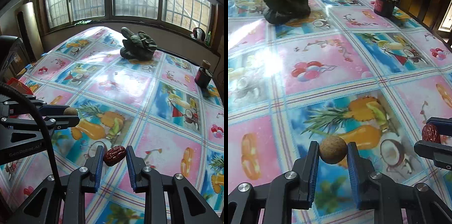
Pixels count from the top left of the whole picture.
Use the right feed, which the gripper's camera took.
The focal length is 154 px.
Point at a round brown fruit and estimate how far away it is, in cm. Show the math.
Location: (333, 149)
Edges: (333, 134), (333, 164)
Apparent span = 164 - 134 = 30 px
Real span ~ 2.4 cm
Depth = focal length * real span / apparent span = 154 * 2.4 / 30 = 12.3 cm
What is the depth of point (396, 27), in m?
0.328
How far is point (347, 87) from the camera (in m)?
0.204
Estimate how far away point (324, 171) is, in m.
0.146
